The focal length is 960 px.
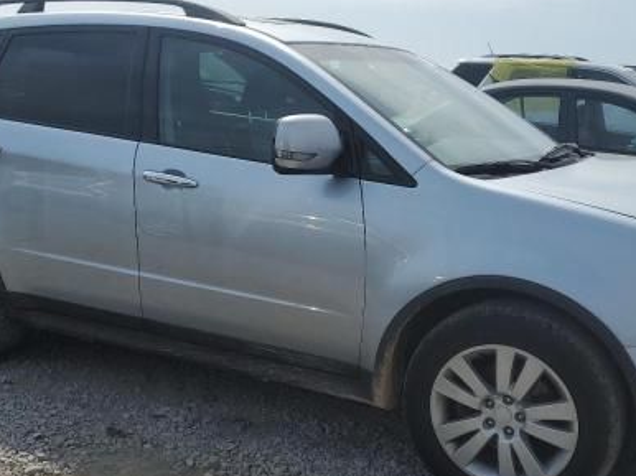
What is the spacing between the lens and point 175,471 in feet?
12.6

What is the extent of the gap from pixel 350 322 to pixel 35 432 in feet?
5.01

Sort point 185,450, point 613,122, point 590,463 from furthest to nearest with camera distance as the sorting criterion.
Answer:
1. point 613,122
2. point 185,450
3. point 590,463

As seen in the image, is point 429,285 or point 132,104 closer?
point 429,285

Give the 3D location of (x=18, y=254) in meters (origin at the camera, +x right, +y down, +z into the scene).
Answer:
(-1.40, 0.08, 4.55)

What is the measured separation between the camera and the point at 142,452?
4.01m

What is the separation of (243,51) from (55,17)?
1.14m

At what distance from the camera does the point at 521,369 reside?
3338 millimetres

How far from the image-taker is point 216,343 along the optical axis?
4.07 metres

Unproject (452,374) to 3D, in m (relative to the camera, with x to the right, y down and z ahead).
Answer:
(0.49, 0.50, 3.48)

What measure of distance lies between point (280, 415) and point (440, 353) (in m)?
1.17

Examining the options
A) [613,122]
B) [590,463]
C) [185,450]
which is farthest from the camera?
[613,122]

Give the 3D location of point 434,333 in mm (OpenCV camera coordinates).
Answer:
(426, 350, 3482)

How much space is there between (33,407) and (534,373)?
2377 millimetres

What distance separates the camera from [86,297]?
4402 mm

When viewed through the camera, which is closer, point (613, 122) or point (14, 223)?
point (14, 223)

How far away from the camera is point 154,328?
4238 mm

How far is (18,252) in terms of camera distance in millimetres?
4548

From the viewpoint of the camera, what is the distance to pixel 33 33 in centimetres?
470

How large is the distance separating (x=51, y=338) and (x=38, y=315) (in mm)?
760

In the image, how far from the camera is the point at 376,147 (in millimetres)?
3655

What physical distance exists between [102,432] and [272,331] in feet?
3.12
